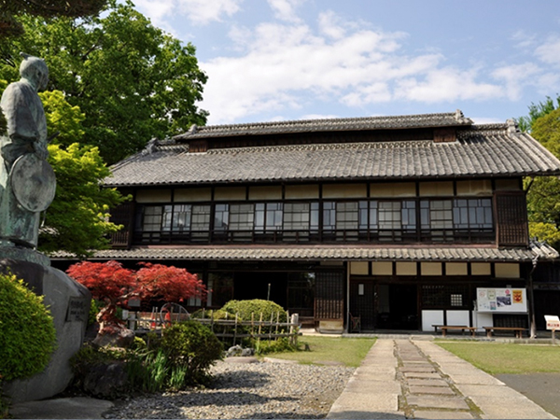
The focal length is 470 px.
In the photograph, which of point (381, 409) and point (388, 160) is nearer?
point (381, 409)

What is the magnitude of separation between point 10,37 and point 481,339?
16247 mm

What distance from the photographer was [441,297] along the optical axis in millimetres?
18438

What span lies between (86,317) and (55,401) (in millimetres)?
1369

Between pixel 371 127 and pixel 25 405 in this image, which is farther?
pixel 371 127

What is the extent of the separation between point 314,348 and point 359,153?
11143 millimetres

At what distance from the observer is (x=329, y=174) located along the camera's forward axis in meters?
19.4

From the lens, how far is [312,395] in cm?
650

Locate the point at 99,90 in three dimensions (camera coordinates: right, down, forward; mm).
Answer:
(-10105, -6711, 26516)

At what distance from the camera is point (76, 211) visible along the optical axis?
12.8 metres

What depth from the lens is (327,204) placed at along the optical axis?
1991 centimetres

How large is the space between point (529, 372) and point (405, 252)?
374 inches

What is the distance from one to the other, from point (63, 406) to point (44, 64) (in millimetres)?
4626

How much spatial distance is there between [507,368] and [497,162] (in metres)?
11.4

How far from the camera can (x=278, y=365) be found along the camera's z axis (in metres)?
9.50

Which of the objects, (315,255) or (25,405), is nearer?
(25,405)

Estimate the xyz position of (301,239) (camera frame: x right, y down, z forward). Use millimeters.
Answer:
(875, 1225, 19750)

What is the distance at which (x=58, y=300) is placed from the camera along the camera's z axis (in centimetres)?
616

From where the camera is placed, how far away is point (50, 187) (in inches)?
255

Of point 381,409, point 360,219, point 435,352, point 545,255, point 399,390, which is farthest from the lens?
point 360,219

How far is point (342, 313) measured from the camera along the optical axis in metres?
18.3

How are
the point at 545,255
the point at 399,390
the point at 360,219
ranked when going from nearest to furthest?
1. the point at 399,390
2. the point at 545,255
3. the point at 360,219

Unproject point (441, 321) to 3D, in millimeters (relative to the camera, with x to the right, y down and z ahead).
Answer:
(6169, 4273, 18156)
